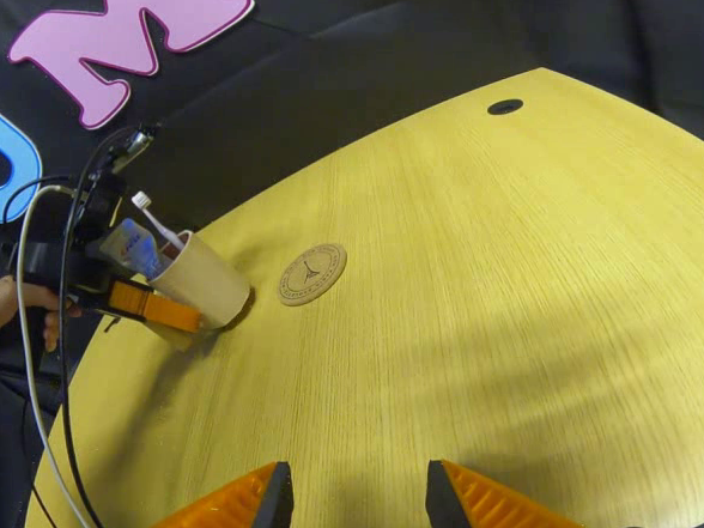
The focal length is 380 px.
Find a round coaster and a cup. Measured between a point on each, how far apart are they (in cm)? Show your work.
Round coaster: pixel (311, 274), depth ≈ 39.9 cm
Cup: pixel (204, 279), depth ≈ 37.9 cm
Gap in the image plane ≈ 11.1 cm
Depth gap = 39.9 − 37.9 = 2.0 cm
Total distance = √(gap in the image plane² + depth gap²) = √(11.1² + 2.0²) = 11.3 cm
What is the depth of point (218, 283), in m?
0.39
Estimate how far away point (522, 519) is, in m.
0.09
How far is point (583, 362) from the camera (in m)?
0.18
